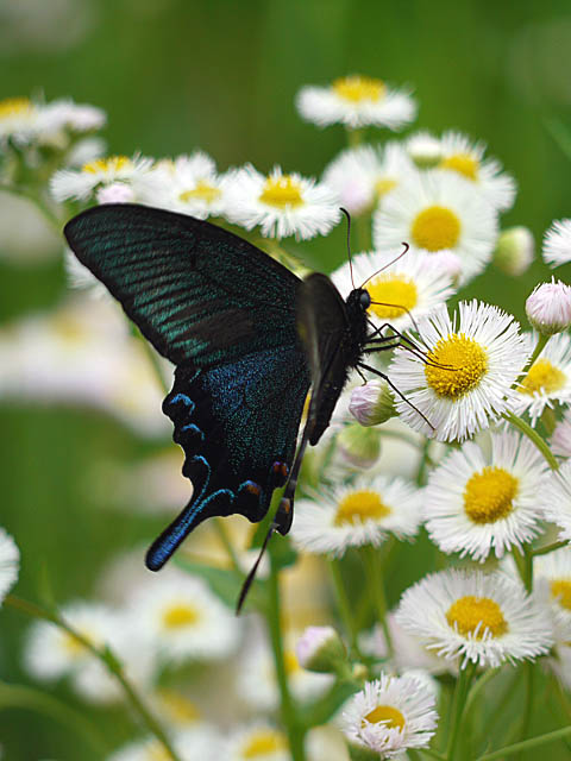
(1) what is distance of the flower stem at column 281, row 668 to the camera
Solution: 22.2 cm.
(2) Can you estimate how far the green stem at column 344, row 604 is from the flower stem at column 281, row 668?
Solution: 1.3 cm.
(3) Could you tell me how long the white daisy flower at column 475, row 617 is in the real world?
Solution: 1.9 cm.
